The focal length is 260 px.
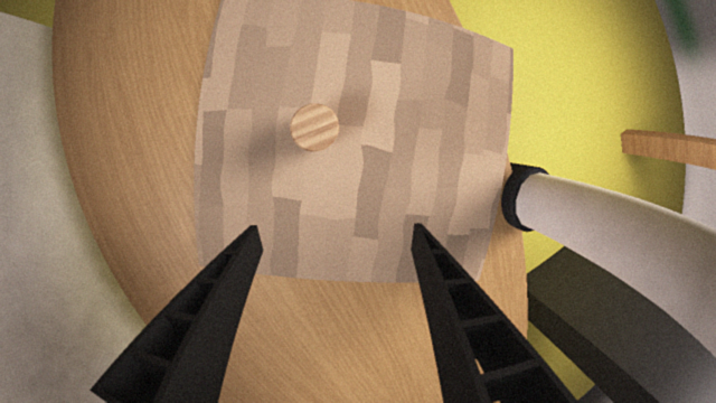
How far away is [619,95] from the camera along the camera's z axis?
997 millimetres

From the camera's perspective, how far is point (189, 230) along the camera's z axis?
26.2 cm

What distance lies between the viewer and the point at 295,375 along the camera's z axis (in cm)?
32.9

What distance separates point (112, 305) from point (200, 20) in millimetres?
520

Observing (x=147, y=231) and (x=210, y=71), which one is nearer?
(x=210, y=71)

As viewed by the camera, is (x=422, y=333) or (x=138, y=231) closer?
(x=138, y=231)

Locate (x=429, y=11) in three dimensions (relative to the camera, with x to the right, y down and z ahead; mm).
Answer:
(84, -225, 241)

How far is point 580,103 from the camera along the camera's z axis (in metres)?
0.96

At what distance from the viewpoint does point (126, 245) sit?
0.830ft

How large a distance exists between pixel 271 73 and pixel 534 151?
1173 millimetres

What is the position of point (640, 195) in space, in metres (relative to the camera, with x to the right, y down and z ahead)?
(2.365, -0.052, 1.224)

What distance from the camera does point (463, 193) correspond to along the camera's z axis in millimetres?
292

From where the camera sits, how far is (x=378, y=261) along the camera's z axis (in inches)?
11.68

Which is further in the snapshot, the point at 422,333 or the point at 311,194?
the point at 422,333

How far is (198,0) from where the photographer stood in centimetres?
20.2

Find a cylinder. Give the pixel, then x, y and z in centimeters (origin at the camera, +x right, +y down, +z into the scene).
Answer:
(313, 127), at (-3.5, -5.8, 19.4)

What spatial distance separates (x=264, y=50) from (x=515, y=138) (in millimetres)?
1072

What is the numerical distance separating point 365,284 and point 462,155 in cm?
19.4
